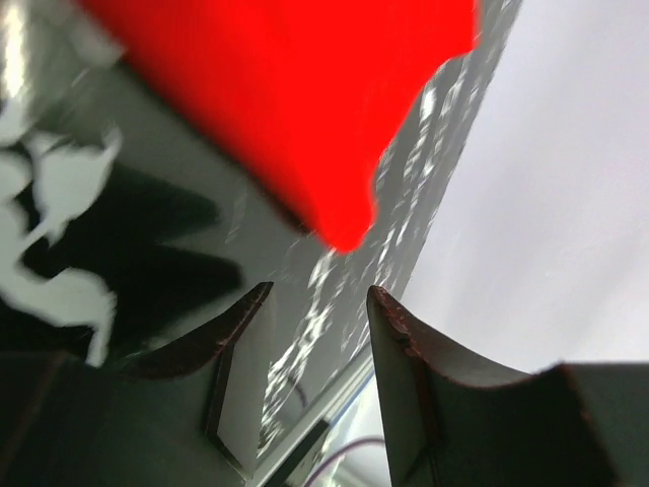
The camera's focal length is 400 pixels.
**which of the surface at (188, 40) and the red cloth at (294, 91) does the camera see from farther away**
The red cloth at (294, 91), by depth.

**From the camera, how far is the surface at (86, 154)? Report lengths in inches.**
Around 2.9 inches.

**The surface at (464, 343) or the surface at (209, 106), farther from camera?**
Looks like the surface at (464, 343).

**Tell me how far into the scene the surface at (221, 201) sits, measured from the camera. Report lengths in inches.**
Roughly 4.5 inches.

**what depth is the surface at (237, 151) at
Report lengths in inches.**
About 4.3 inches.

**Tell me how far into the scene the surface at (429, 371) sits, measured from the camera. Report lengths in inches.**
Around 2.9 inches.

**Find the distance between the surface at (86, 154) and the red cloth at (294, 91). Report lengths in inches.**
Somewhere around 2.2 inches.

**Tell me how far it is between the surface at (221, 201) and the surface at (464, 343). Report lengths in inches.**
I get 19.1 inches.

